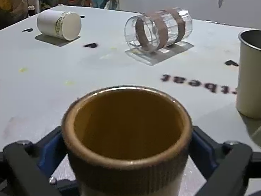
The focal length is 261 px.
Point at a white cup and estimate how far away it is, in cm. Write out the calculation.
Location: (59, 24)
Edge pixels: (57, 38), (60, 10)
Size in the image = √((60 - 57)² + (38 - 10)²) = 28 px
Physical size ≈ 6.2 cm
Distance = focal length × physical size / size in the image = 261 × 6.2 / 28 = 57.8 cm
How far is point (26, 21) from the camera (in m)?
0.721
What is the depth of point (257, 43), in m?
0.325
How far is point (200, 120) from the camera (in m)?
0.324
